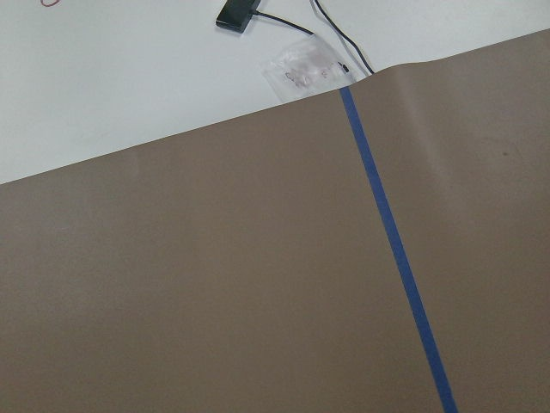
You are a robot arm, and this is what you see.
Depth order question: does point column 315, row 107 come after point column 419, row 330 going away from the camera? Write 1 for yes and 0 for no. 1
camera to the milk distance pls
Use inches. The camera can't see the milk from here.
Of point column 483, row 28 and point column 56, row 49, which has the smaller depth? Point column 483, row 28
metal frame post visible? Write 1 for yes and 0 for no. 0
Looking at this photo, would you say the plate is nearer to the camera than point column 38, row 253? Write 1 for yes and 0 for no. I can't tell, because I don't see any plate.
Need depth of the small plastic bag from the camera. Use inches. Around 21.5 in
